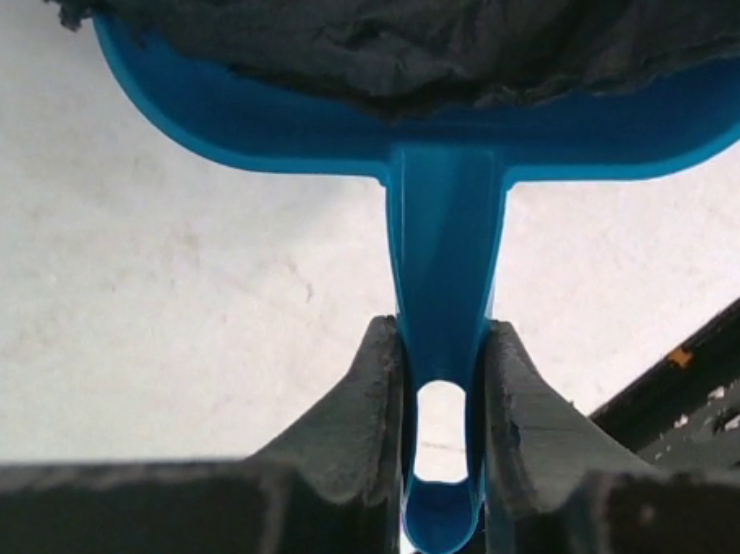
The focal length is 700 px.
Q1. Between the spot at 345,246 and the spot at 215,99, what's closest to the camera?
A1. The spot at 215,99

Q2. Estimate how far from the lens the spot at 376,488 is. No need to be exact. Write numbers in words.
A2. Sixty-nine millimetres

Q3. Of the two, the spot at 207,223 and the spot at 291,127, which is closest to the camera?
A3. The spot at 291,127

Q4. What's the depth of the spot at 230,34 in this frame? No need to be exact. Write numbers in words.
A4. One hundred eight millimetres

Q5. Please estimate how far the spot at 230,34 lies from the spot at 215,99. No need to be exact. Write numbers in words.
A5. Seventeen millimetres

